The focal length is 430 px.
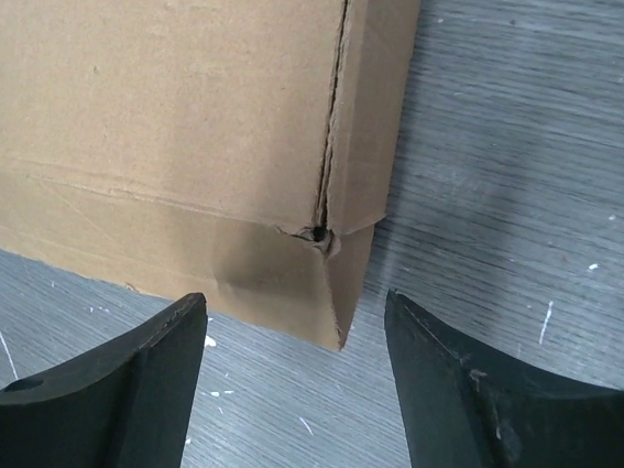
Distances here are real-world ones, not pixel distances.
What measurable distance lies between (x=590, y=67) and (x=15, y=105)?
0.203 meters

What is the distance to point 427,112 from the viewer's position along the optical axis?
0.538 feet

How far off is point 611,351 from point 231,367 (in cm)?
15.9

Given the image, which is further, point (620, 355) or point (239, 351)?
point (239, 351)

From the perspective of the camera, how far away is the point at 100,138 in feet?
0.480

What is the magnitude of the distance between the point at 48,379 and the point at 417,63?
153 millimetres

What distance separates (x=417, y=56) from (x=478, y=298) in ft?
0.306

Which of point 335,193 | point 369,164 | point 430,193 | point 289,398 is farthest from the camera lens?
point 289,398

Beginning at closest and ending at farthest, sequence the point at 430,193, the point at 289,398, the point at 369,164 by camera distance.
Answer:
the point at 369,164 < the point at 430,193 < the point at 289,398

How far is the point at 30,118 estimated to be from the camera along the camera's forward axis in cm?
15.9

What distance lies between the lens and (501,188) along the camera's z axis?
6.19 inches

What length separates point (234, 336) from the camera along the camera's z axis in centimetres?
21.0

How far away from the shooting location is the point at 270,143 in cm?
12.1

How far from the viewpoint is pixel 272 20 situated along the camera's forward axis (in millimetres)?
118

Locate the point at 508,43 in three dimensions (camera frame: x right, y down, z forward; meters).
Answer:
(0.067, -0.065, 0.151)

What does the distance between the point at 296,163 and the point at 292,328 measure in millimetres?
62

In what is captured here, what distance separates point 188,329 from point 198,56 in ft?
0.265

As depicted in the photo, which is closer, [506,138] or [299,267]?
[299,267]

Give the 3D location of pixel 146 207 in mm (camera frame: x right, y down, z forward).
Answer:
(-55, -9, 143)

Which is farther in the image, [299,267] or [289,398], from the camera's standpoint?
[289,398]

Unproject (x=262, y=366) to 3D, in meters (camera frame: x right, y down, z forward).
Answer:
(-0.024, 0.064, 0.206)

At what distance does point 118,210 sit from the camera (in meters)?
0.151

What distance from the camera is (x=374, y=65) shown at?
12.5cm
